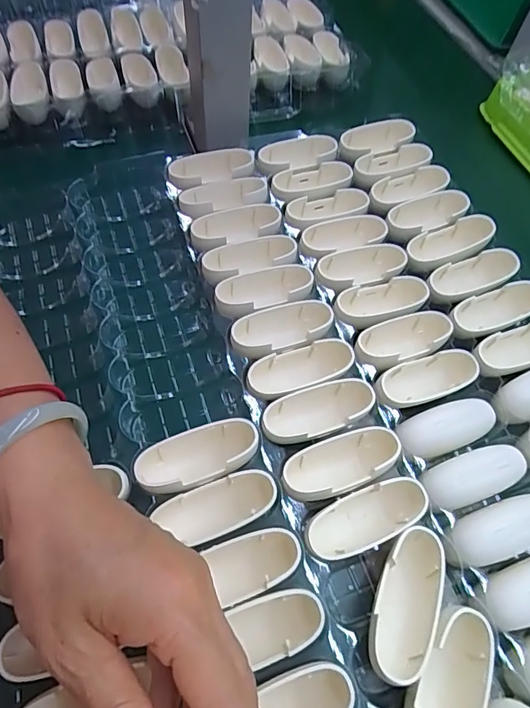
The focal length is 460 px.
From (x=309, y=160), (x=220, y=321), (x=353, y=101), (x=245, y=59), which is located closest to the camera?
(x=220, y=321)

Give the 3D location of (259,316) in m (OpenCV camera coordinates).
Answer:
(-0.004, -0.025, 0.305)

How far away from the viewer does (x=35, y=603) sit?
0.543 ft

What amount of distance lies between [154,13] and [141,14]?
2.6 centimetres

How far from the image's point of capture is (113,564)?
165 mm

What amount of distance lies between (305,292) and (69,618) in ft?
0.74

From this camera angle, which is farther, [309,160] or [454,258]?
[309,160]

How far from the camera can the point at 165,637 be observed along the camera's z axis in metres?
0.16

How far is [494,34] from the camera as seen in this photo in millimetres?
517

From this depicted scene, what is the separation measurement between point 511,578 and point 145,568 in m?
0.20

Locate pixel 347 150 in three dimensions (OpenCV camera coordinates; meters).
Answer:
(0.070, -0.174, 0.388)

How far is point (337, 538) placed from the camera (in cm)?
25.3

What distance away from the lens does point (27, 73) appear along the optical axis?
16.06 inches

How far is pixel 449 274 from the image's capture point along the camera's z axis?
35.0cm

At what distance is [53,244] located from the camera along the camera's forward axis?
0.35m

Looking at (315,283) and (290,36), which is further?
(290,36)

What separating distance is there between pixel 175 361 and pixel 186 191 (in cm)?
13.7

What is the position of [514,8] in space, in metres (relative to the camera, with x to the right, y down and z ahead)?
(0.260, -0.362, 0.474)

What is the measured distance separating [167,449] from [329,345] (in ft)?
0.39

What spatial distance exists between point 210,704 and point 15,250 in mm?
322

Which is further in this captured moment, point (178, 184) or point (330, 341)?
point (178, 184)

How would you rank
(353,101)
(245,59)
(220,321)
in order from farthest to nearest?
(353,101)
(245,59)
(220,321)

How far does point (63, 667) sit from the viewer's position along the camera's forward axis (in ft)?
0.53
